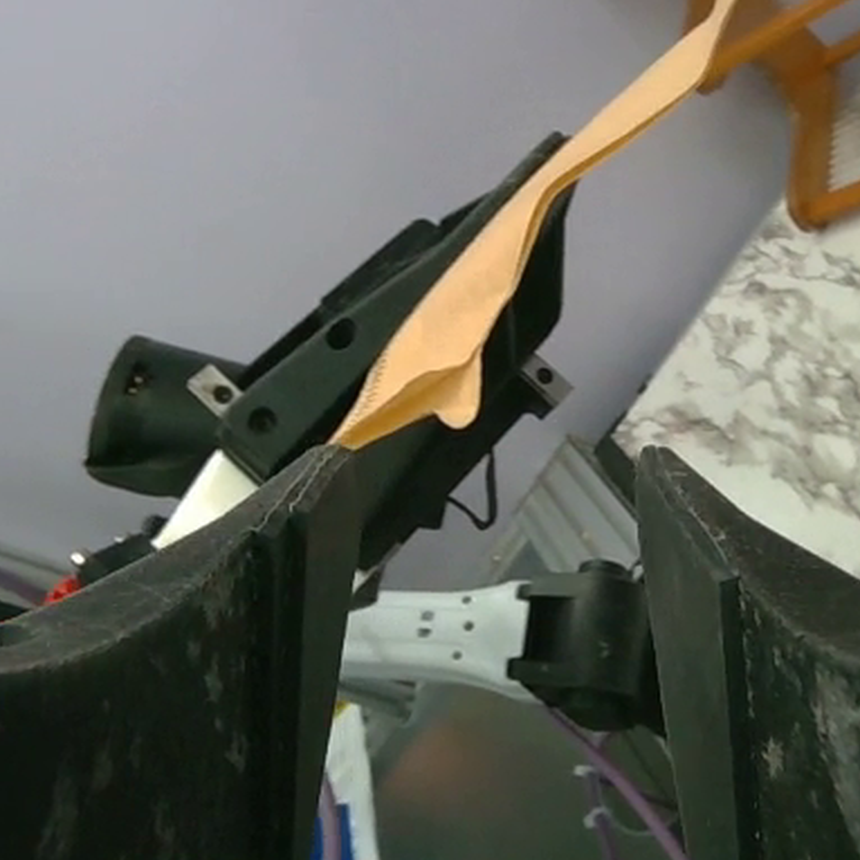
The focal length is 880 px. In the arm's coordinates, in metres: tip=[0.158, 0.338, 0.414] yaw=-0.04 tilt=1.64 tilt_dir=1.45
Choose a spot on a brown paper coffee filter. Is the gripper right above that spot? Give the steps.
Brown paper coffee filter: at (423, 373)
Spot straight below the gripper: right of the picture
Gap right in the picture ≈ -0.017 m
Gap up in the picture ≈ 0.031 m
Picture right, in the arm's axes = (cos(yaw), sin(yaw)) = (cos(-0.04), sin(-0.04)) = (0.999, -0.040)
Picture up, in the arm's axes = (-sin(yaw), cos(yaw)) = (0.040, 0.999)
Move = gap right * picture right + gap up * picture up = -0.017 * (0.999, -0.040) + 0.031 * (0.040, 0.999) = (-0.016, 0.032) m
New position = tip + move = (0.158, 0.338) + (-0.016, 0.032) = (0.142, 0.370) m
Length of the move = sqrt((-0.016)^2 + 0.032^2) = 0.036 m
Lined up (within 0.02 m)? 0.036 >= 0.02, so no
